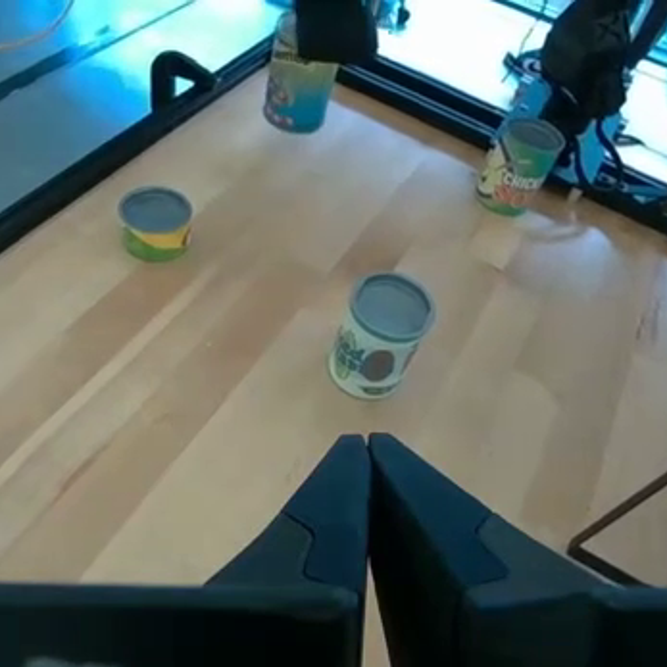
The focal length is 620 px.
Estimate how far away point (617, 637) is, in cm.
3.5
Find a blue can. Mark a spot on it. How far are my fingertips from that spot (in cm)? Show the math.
Where the fingertips would meet: at (359, 461), depth ≈ 11.0 cm
Blue can: at (302, 77), depth ≈ 59.7 cm
Forward = object depth - fingertip depth = 59.7 - 11.0 = 48.7 cm
Right of the fingertips ≈ -0.9 cm
Down from the fingertips ≈ -28.4 cm
Total distance = sqrt(forward^2 + right^2 + down^2) = sqrt(48.7^2 + (-0.9)^2 + (-28.4)^2) = 56.4 cm
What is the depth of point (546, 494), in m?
0.48
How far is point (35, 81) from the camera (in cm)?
217.5
